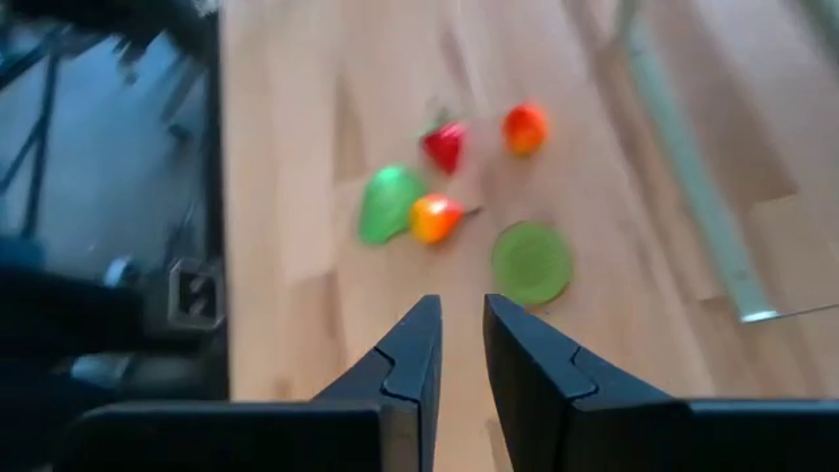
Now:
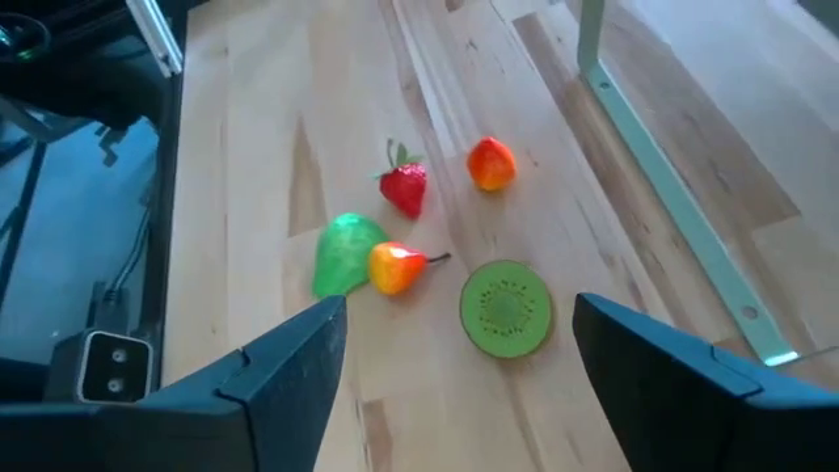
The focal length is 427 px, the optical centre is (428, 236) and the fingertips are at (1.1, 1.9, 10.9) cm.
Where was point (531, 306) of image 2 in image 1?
[552, 264]
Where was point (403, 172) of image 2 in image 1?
[444, 133]
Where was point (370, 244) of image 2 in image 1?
[410, 197]
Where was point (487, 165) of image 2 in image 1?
[519, 130]
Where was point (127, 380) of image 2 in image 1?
[202, 305]
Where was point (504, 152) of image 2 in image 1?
[535, 118]
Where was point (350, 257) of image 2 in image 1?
[393, 209]
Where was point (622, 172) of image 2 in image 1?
[644, 139]
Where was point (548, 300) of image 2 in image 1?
[566, 259]
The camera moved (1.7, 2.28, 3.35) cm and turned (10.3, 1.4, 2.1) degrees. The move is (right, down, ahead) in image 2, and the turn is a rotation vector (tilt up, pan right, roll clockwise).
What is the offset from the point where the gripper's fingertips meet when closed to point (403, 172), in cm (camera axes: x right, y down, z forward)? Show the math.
Match in image 1: (444, 133)
Lens distortion: small
With the camera's turn undone = (444, 133) rotated by (-10.3, -1.4, -2.1) degrees = (431, 211)
Parallax in y = 211 − 172 = 39 px
Pixels from centre = 211 − 236 = -25 px
Depth = (focal length × move down − pixels from centre × move ahead) / parallax = (427 × 2.28 − (-25) × 3.35) / 39 = (973.56 − (-83.75)) / 39 = 1057.31 / 39 = 27.1 cm
Right of the camera = (x − centre x) × depth / focal length = (403 − 428) × 27.1 / 427 = -1.6 cm
Down from the camera = (y − centre y) × depth / focal length = (172 − 236) × 27.1 / 427 = -4.1 cm
Offset = (right, down, depth) − fingertips = (-1.6, -4.1, 27.1) − (1.1, 1.9, 10.9) = (-2.7, -6.0, 16.2) cm
Between the fingers? no
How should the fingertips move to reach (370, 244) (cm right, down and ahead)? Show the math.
Match in image 1: (410, 197)
Lens distortion: small
With the camera's turn undone = (410, 197) rotated by (-10.3, -1.4, -2.1) degrees = (400, 275)
Parallax in y = 275 − 244 = 31 px
Pixels from centre = 275 − 236 = 39 px
Depth = (focal length × move down − pixels from centre × move ahead) / parallax = (427 × 2.28 − 39 × 3.35) / 31 = (973.56 − 130.65) / 31 = 842.91 / 31 = 27.2 cm
Right of the camera = (x − centre x) × depth / focal length = (370 − 428) × 27.2 / 427 = -3.7 cm
Down from the camera = (y − centre y) × depth / focal length = (244 − 236) × 27.2 / 427 = 0.5 cm
Offset = (right, down, depth) − fingertips = (-3.7, 0.5, 27.2) − (1.1, 1.9, 10.9) = (-4.8, -1.4, 16.3) cm
Between the fingers? no
